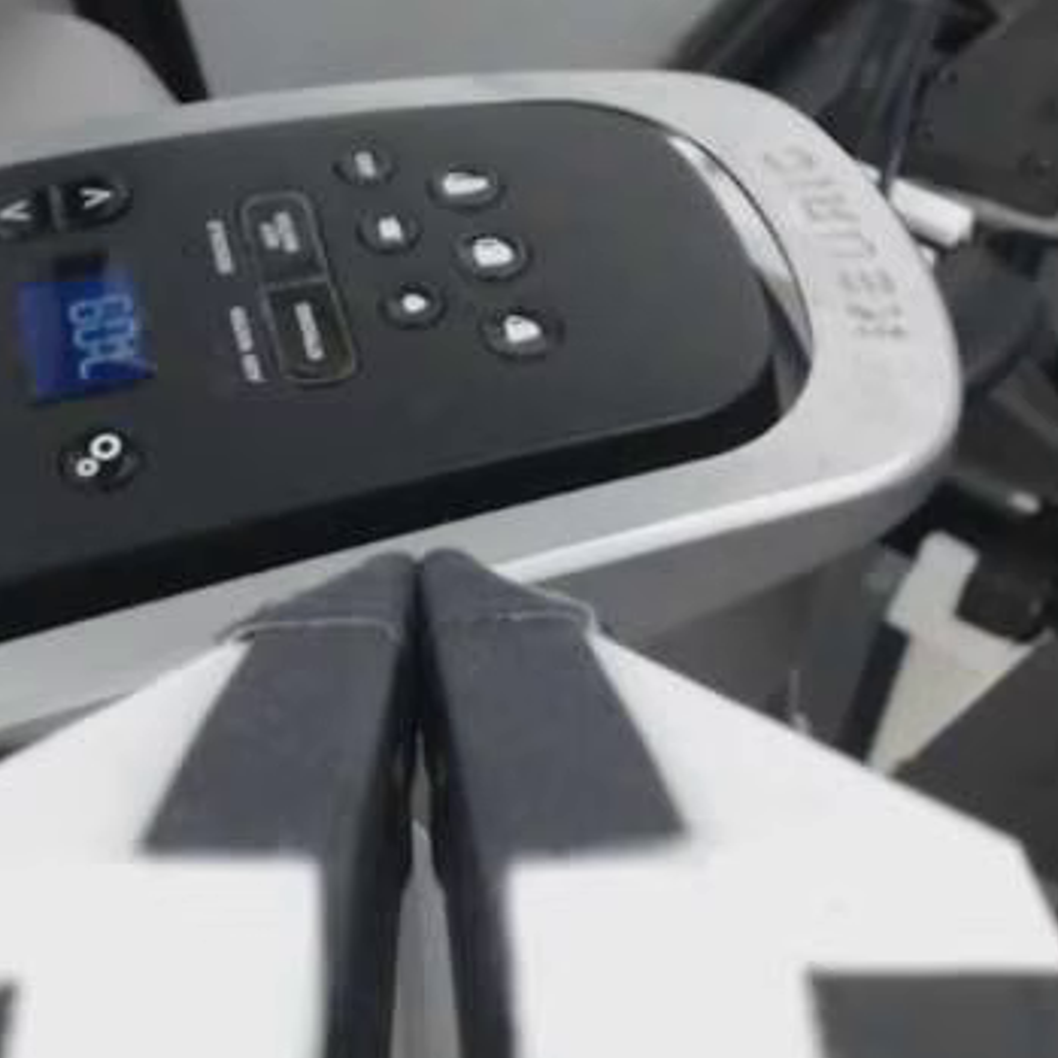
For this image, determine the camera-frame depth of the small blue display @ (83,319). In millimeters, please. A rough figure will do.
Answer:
267 mm
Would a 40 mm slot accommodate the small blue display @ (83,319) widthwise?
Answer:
yes
